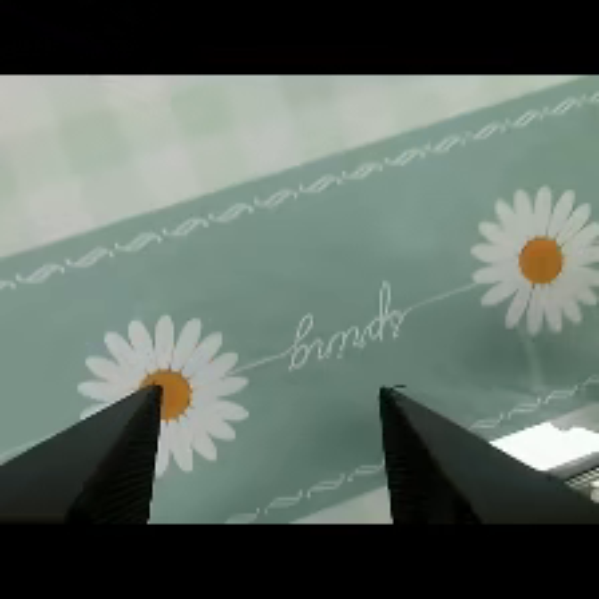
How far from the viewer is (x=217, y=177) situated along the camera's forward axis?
18.02 inches

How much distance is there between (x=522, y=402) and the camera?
51.7 cm

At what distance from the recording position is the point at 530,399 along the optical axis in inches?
20.41

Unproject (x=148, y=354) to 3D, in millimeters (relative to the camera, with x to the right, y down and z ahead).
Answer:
(-92, 32, 454)

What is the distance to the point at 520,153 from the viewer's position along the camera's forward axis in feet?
1.648

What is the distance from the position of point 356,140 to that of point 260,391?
19.9cm

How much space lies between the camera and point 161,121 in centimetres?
44.8

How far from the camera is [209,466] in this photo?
0.470m

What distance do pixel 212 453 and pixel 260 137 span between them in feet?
0.760

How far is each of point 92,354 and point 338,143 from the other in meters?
0.234

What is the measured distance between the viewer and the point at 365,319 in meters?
0.485

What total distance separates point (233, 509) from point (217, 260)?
0.185 meters

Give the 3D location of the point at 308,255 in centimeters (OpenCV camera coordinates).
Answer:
(2.2, -4.0, 47.3)

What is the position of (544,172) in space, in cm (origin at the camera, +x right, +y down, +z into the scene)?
(20.9, -10.9, 50.7)

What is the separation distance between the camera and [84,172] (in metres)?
0.439

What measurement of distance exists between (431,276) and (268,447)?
0.180 metres

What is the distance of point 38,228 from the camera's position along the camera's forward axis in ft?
1.428

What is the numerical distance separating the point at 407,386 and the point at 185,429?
0.172m
